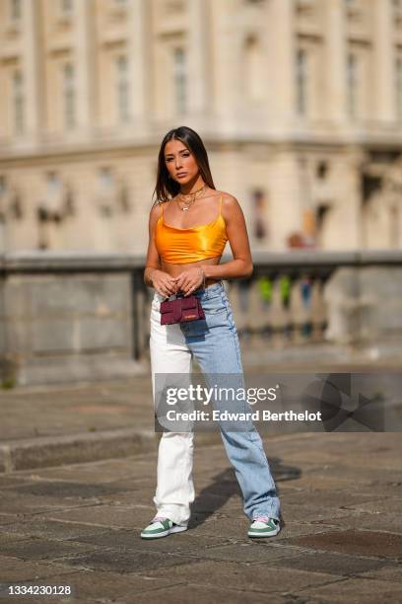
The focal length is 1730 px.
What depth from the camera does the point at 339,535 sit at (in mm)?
7523

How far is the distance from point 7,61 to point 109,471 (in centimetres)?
5929

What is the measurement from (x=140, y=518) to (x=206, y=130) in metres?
51.4

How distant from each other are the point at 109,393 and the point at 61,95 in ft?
173

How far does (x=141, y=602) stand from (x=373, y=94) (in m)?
60.7

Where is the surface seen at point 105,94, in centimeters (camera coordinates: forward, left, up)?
(6425, 353, 771)

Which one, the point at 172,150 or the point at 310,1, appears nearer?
the point at 172,150

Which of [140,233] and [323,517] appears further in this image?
[140,233]

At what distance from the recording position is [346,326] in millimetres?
18438

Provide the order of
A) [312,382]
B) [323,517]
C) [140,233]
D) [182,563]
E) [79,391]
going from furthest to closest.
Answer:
[140,233]
[79,391]
[312,382]
[323,517]
[182,563]

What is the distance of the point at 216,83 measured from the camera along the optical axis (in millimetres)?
60469

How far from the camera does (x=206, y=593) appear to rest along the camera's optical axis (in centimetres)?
622

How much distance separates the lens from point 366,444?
1153 centimetres

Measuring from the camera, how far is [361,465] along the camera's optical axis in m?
10.3

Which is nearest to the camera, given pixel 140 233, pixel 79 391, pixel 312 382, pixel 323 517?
pixel 323 517

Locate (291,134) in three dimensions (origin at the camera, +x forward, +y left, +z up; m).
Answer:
(60.69, -3.17, 5.86)

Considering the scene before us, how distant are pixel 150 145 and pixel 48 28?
29.5 feet

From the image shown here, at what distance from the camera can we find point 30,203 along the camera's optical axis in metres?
67.4

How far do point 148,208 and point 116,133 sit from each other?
2.92m

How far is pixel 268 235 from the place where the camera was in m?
61.1

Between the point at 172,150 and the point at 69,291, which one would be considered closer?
the point at 172,150

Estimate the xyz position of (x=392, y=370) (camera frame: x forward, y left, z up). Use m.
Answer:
(16.50, -1.83, -0.65)

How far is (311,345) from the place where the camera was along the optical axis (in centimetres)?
1812
